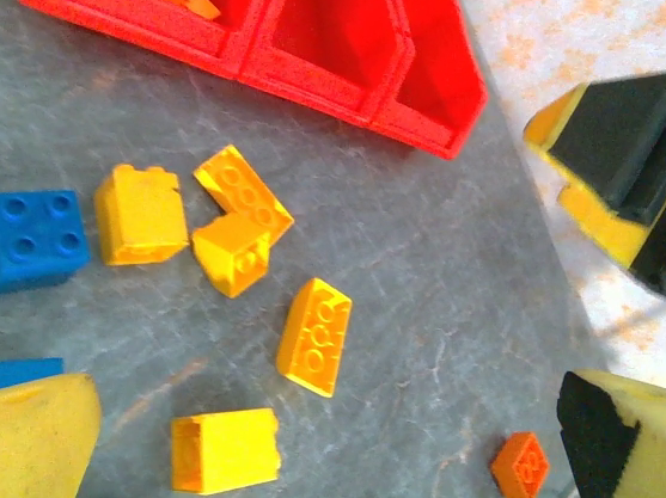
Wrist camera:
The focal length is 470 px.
**Question:** If we keep only the pixel columns to the right of the yellow block near column 318, row 315's center, is the blue lego near column 29, row 233's center kept?
**Answer:** no

**Question:** If a depth image from this camera shows near things brighter, would the yellow block near column 318, row 315 appear brighter than the blue lego near column 29, row 233?
**Answer:** no

**Question:** Suppose this photo were printed on window glass so it reads correctly from indoors. Seen from outdoors, is the yellow block near column 318, row 315 to the right or left of the blue lego near column 29, row 233?
**Answer:** left

**Question:** Does the right side of the frame lie nearer to the yellow lego near column 225, row 450 than the left side does?
**Answer:** no

